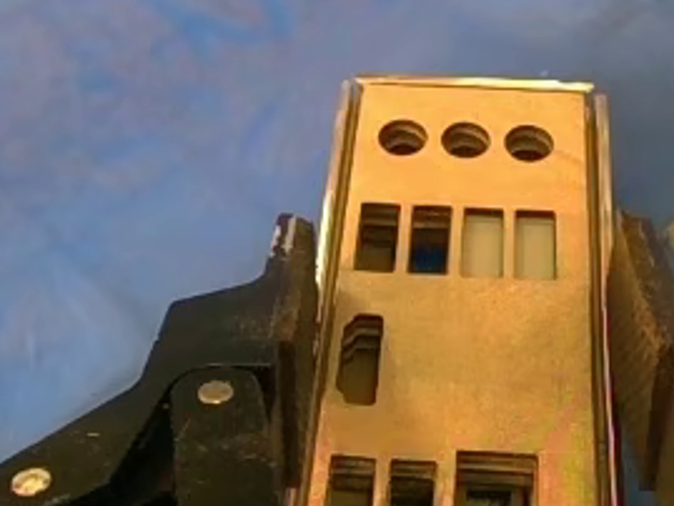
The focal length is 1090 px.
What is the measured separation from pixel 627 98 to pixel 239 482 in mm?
155

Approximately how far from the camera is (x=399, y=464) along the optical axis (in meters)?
0.152

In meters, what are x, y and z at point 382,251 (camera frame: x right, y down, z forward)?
(0.008, 0.000, 0.176)

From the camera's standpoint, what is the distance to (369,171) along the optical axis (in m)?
0.181

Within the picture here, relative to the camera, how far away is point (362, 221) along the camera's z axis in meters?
0.178

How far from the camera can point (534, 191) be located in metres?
0.176

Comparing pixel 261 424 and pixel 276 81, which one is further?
pixel 276 81

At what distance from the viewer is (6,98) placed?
0.817 feet

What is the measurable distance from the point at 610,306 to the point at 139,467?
75mm

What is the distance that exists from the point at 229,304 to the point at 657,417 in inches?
2.22

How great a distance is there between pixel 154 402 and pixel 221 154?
11.7 cm

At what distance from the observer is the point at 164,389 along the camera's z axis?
12.4cm

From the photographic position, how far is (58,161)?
0.237 metres

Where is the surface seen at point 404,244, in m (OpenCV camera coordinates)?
(0.011, -0.001, 0.172)

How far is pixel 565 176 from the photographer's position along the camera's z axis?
0.583 feet

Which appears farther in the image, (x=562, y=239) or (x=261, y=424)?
(x=562, y=239)

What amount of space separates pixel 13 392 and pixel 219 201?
0.055 meters

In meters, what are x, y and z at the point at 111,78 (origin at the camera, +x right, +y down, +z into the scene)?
(-0.051, -0.039, 0.250)

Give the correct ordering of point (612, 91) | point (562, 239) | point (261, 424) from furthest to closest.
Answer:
1. point (612, 91)
2. point (562, 239)
3. point (261, 424)

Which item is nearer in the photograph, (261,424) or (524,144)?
(261,424)

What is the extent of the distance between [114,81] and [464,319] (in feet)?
0.395

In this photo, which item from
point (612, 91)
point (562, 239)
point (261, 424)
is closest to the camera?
point (261, 424)

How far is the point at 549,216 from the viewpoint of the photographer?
17.5cm
